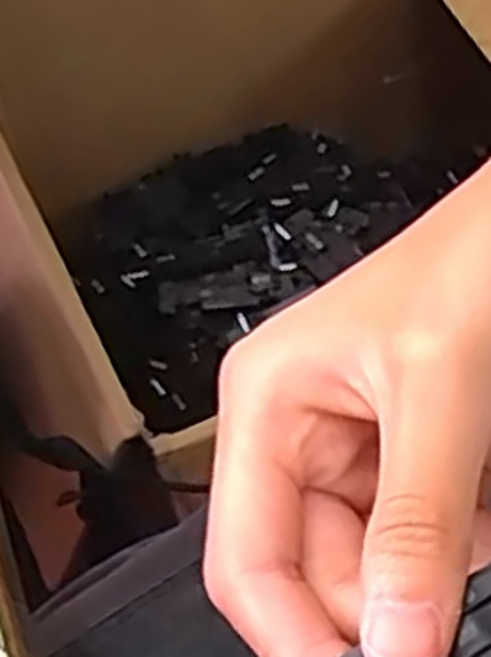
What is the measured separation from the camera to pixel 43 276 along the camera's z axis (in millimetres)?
807

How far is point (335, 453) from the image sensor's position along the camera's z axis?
20.1 centimetres

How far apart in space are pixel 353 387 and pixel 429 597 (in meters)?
0.044

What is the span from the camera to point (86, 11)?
91.1 centimetres

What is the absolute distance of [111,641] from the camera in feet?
1.221

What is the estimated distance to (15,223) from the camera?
812mm

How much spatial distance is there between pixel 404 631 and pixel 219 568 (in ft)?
0.129

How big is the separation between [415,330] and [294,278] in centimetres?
78.2

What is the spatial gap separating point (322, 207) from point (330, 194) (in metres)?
0.025

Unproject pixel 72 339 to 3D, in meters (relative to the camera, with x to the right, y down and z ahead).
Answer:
(-0.128, 0.009, 0.797)

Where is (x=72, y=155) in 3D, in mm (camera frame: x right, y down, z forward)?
(-158, -157, 1002)

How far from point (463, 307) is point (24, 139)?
83.1 centimetres

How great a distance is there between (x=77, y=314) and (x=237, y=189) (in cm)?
29.5

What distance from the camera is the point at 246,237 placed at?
38.78 inches

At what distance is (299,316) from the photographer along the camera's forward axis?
207 mm

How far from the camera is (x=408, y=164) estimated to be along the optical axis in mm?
1091

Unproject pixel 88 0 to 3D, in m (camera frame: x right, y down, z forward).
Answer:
(-0.127, -0.266, 0.905)

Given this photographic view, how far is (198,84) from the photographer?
1.012m
